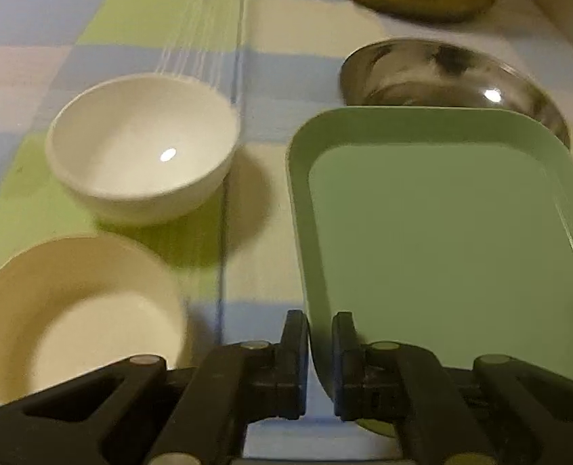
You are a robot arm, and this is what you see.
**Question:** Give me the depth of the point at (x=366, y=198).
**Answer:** about 20.6 cm

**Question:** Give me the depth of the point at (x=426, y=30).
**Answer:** about 57.1 cm

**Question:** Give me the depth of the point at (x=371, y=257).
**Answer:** about 19.2 cm

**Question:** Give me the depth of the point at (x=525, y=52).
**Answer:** about 57.0 cm

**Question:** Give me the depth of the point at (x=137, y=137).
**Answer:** about 35.2 cm

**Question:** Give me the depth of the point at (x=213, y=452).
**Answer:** about 6.6 cm

